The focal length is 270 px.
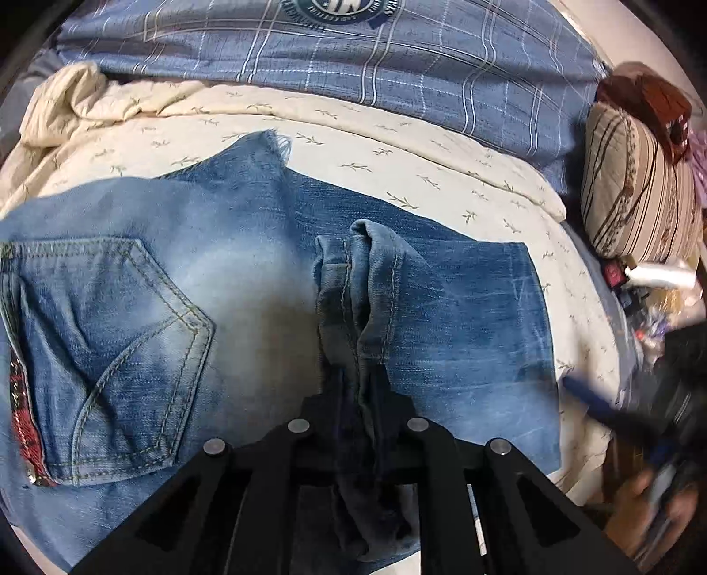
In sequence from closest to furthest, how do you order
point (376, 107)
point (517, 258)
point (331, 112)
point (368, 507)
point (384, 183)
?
point (368, 507) < point (517, 258) < point (384, 183) < point (331, 112) < point (376, 107)

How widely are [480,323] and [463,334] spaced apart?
17 mm

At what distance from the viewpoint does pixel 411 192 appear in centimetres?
21.3

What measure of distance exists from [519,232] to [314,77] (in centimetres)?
30.5

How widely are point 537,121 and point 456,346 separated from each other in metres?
0.49

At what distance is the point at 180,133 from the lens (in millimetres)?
176

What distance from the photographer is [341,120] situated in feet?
0.78

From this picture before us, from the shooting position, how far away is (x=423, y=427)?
3.03 inches

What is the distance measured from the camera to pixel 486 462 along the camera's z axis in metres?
0.06

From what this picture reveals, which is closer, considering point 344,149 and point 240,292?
point 240,292

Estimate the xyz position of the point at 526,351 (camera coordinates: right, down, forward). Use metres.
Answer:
(0.121, 0.033, 0.158)

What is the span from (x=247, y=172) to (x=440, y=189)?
0.583 feet

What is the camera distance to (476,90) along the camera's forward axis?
28.7cm

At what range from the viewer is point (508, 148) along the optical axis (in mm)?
344

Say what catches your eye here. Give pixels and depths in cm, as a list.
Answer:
- blue jeans (221, 283): 11.3 cm
- cream quilt (397, 151): 24.4 cm

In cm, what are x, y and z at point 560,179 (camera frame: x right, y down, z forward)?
(44.8, -26.7, 40.6)

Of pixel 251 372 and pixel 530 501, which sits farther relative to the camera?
pixel 251 372

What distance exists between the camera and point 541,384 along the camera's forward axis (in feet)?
0.51
